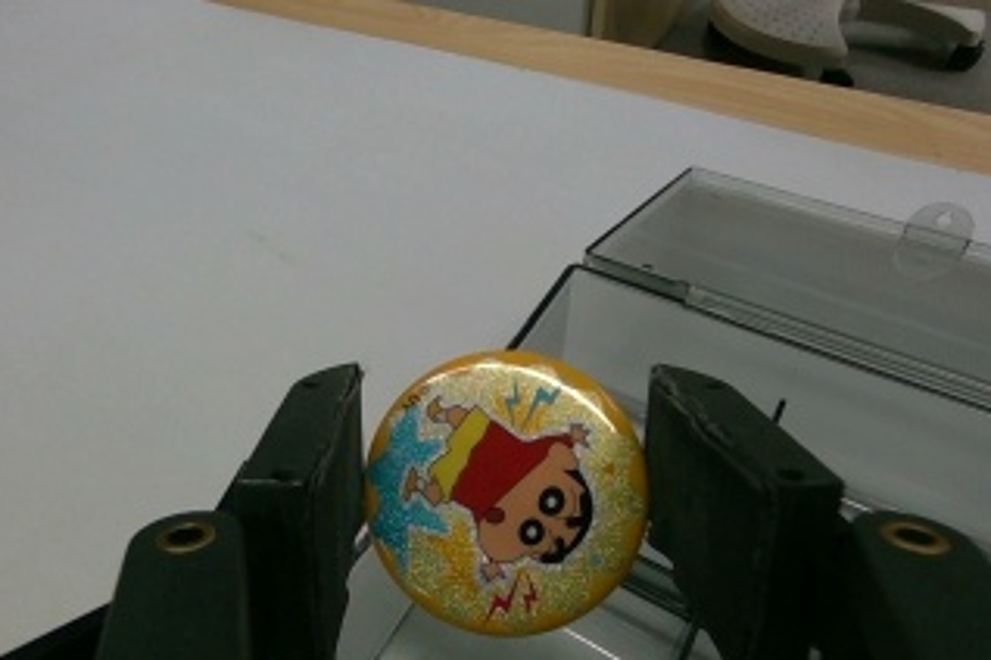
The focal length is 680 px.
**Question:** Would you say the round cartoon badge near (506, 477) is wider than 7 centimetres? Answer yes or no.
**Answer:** no

